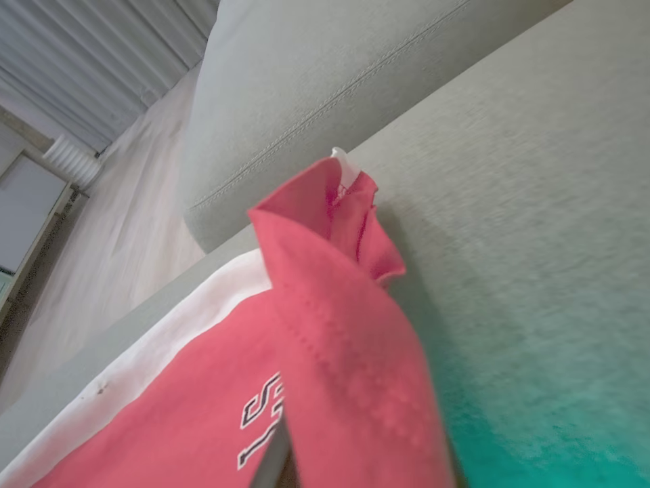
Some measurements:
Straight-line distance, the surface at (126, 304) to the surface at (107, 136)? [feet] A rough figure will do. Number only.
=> 10
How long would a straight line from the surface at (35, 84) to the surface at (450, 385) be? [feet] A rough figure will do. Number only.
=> 14
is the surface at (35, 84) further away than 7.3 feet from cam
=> Yes
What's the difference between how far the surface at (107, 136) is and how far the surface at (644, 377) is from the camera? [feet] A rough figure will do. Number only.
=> 11
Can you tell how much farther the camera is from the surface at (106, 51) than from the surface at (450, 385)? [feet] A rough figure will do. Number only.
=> 10
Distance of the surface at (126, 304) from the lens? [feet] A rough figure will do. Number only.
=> 4
